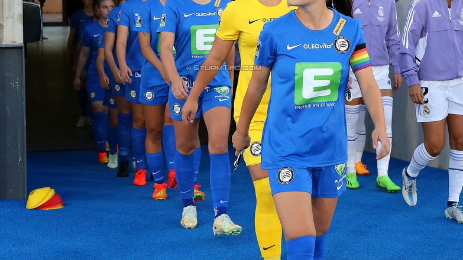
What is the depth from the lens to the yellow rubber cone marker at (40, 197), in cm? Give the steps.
Opposite edges: (26, 208), (54, 190)
Actual span across the view ≈ 27.9 cm
Span in pixels = √((54 − 26)² + (208 − 190)²) = 33 px
Focal length ≈ 690 px
Depth = focal length × actual span / span in pixels = 690 × 27.9 / 33 = 583.4 cm
